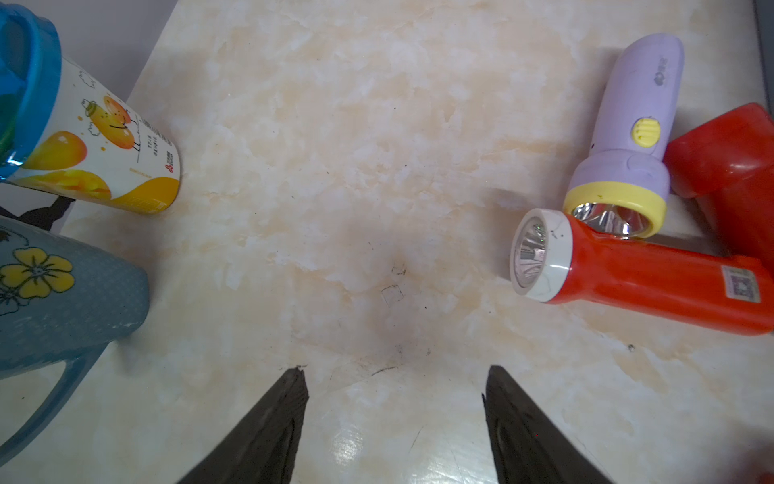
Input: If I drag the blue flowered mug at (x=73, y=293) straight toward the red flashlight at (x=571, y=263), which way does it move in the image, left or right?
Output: Right.
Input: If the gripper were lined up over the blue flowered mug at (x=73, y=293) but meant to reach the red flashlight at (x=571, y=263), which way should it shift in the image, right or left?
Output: Right.
